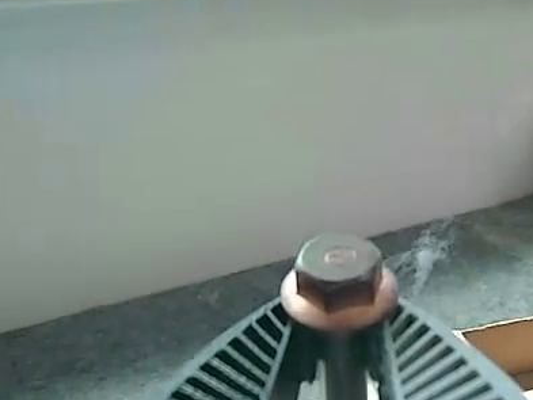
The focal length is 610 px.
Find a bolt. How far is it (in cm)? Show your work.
Position in the image: (338, 267)
Endpoints: (296, 273), (381, 273)
Apparent span = 381 - 296 = 85 px
True span ~ 1.6 cm
Distance = focal length * true span / apparent span = 610 * 1.6 / 85 = 11.5 cm
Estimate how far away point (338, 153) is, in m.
0.542
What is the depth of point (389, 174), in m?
0.575
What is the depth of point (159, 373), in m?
0.431
